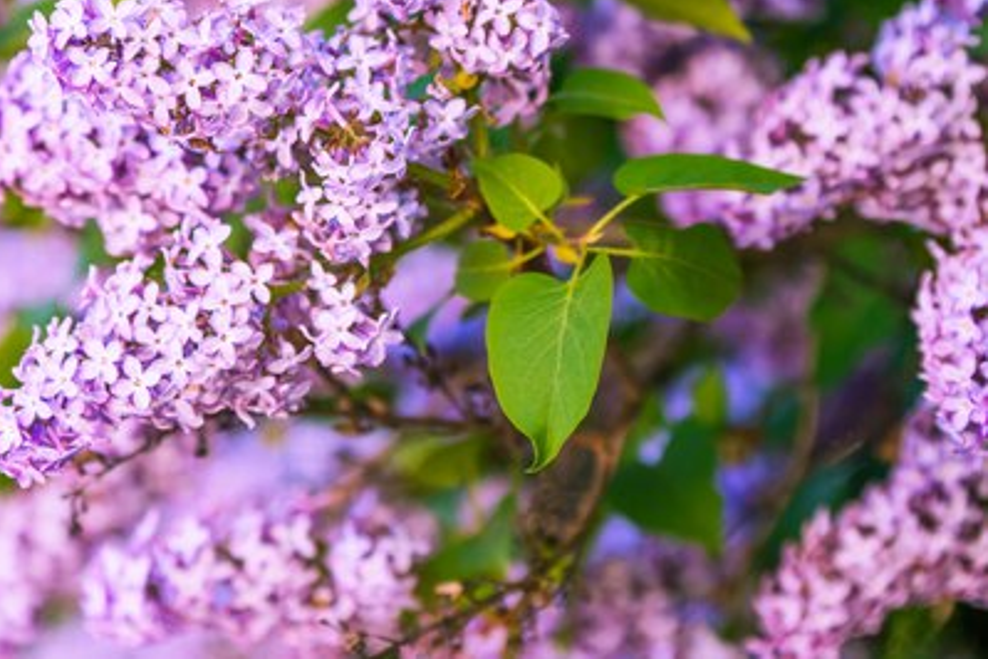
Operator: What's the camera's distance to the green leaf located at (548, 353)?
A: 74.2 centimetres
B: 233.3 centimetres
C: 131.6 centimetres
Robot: A
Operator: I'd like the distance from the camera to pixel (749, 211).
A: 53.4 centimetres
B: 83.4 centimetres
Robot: B
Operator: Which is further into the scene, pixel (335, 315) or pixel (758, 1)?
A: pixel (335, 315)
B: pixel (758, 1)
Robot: B
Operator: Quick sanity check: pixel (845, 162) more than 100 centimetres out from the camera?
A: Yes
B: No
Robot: B
